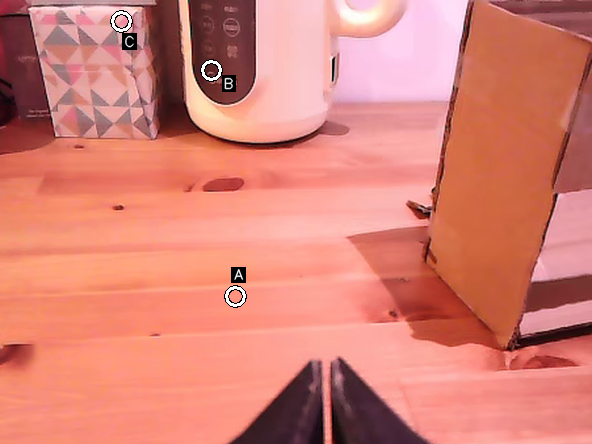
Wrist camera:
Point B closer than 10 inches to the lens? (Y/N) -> N
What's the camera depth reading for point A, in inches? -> 15.0 inches
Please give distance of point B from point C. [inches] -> 3.5 inches
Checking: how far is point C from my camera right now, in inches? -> 21.5 inches
